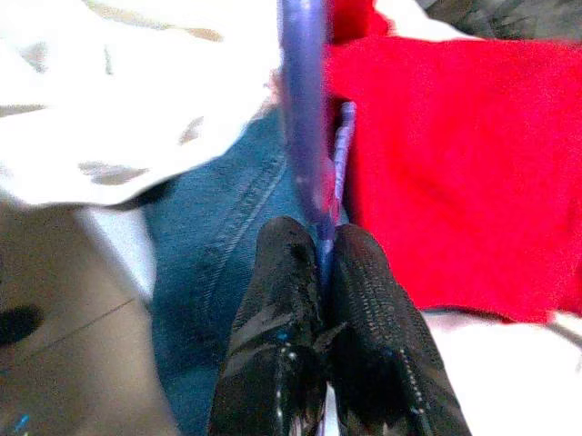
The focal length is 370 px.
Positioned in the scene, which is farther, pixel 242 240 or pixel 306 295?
pixel 242 240

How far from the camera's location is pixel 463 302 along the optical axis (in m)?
0.186

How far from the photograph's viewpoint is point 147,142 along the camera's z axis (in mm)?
193

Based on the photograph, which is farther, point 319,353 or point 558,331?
point 558,331

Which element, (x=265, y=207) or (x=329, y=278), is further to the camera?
(x=265, y=207)

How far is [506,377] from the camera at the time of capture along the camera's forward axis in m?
0.189

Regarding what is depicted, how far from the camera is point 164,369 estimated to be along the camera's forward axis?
17.6cm

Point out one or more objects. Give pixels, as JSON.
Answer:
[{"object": "thin purple hanger", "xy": [304, 109]}]

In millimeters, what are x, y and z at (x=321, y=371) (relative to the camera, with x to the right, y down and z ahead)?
(5, 28, 64)

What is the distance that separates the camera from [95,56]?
0.657 feet

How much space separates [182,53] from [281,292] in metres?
0.178

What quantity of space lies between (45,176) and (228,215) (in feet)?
0.340

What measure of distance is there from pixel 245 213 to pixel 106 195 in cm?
9.4

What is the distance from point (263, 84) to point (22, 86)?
127mm

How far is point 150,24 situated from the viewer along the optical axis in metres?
0.204

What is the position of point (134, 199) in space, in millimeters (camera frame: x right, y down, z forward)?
(-97, -9, 226)

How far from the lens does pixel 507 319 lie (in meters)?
0.194

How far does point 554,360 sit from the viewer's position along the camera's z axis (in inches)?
7.83
